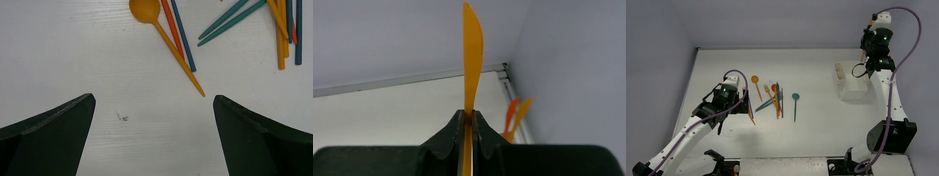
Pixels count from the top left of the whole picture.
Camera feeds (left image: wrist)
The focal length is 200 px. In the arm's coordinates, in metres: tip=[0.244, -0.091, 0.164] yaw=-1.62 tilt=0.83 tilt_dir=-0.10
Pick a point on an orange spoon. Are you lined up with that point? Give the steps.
Orange spoon: pixel (145, 4)
Spot straight below the gripper: (152, 82)
Gap right in the picture ≈ -0.010 m
Gap up in the picture ≈ 0.108 m
Picture right, in the arm's axes = (cos(yaw), sin(yaw)) = (cos(-1.62), sin(-1.62)) = (-0.049, -0.999)
Picture up, in the arm's axes = (-sin(yaw), cos(yaw)) = (0.999, -0.049)
Move = gap right × picture right + gap up × picture up = -0.010 × (-0.049, -0.999) + 0.108 × (0.999, -0.049) = (0.108, 0.005) m
Goal = tip + move = (0.244, -0.091) + (0.108, 0.005) = (0.352, -0.086) m
Length of the move = √(0.108² + 0.005²) = 0.108 m
Lined up (within 0.02 m)? 0.108 ≥ 0.02, so no
